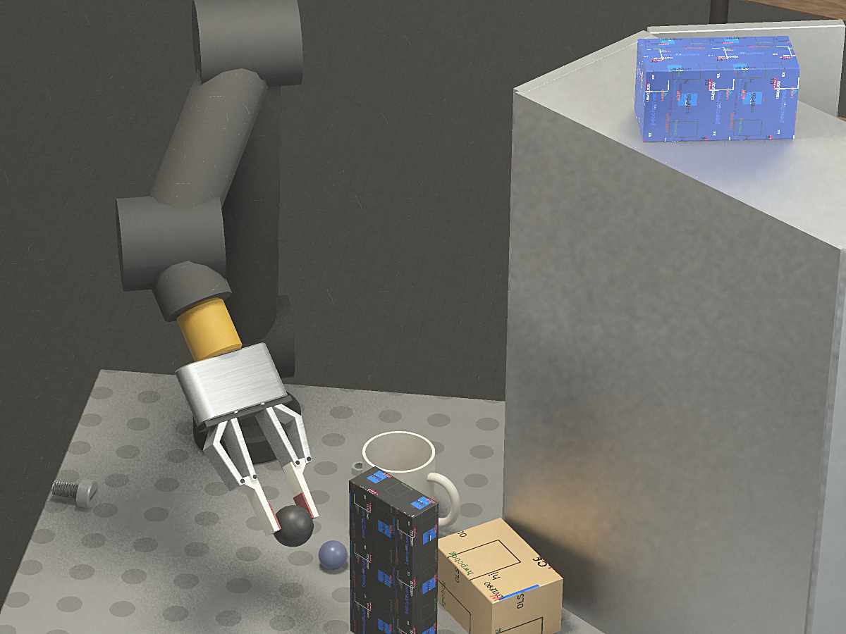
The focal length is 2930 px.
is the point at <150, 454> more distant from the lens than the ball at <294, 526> yes
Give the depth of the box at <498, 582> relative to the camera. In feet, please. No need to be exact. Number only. 9
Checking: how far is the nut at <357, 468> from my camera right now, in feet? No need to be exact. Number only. 10
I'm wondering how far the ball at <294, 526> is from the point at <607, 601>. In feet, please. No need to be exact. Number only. 1
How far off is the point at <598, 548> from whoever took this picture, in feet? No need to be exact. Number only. 9
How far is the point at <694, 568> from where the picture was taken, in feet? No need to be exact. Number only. 9
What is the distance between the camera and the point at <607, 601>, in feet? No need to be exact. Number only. 10
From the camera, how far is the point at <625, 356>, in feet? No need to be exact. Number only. 9
